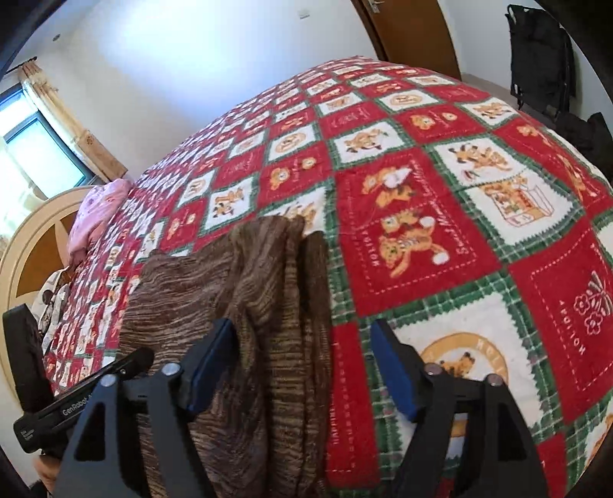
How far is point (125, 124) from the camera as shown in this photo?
1019 millimetres

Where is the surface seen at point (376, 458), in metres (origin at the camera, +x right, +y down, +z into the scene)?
(0.031, 0.081, 0.074)

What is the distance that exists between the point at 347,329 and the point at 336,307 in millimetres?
15

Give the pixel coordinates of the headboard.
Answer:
(35,236)

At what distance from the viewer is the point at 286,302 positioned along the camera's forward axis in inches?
5.04

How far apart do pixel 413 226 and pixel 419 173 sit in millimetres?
54

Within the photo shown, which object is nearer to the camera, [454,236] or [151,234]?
[454,236]

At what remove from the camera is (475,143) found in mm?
147

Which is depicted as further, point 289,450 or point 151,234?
point 151,234

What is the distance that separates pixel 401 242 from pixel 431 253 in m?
0.020

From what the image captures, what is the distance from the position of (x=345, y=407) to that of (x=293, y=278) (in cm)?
7.4

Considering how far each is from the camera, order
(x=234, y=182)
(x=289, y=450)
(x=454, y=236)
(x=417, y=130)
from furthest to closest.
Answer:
1. (x=234, y=182)
2. (x=417, y=130)
3. (x=454, y=236)
4. (x=289, y=450)

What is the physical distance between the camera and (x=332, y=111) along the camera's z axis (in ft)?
0.983

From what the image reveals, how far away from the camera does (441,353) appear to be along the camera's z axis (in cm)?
8.9

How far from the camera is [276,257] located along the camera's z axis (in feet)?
0.451

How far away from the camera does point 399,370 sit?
0.075 metres

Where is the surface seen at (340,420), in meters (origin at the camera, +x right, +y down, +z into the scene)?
(0.017, 0.069, 0.092)

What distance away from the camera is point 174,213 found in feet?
1.111
